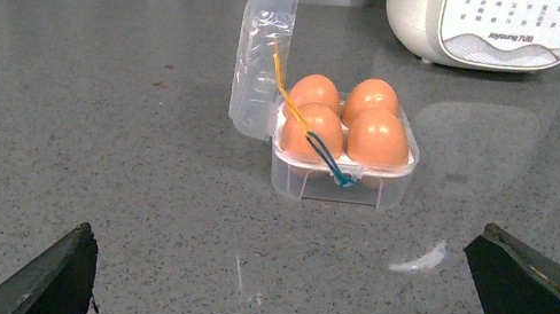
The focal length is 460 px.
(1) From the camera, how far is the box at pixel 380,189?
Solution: Roughly 31.2 centimeters
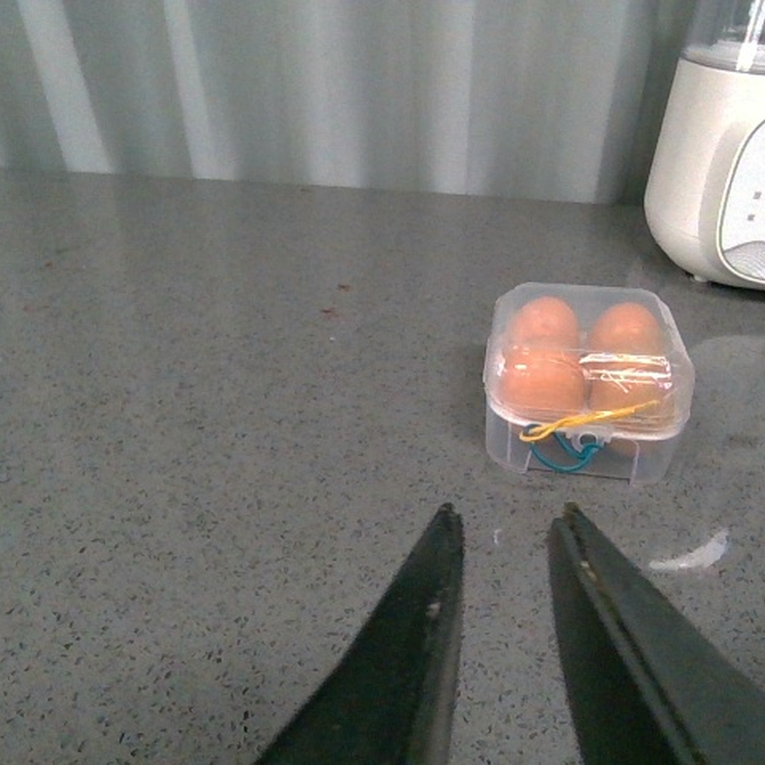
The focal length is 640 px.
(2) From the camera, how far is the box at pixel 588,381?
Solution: Roughly 30.5 centimeters
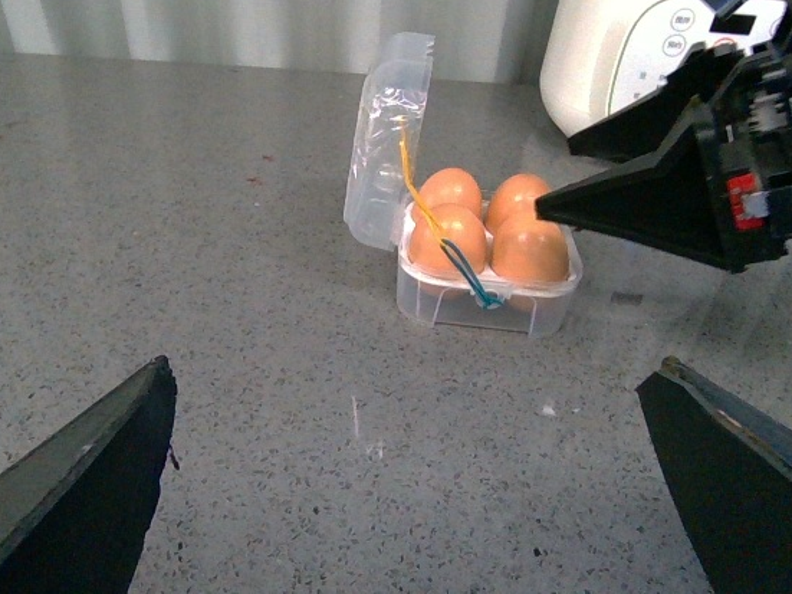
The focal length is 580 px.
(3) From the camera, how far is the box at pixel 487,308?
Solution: Roughly 30.6 centimeters
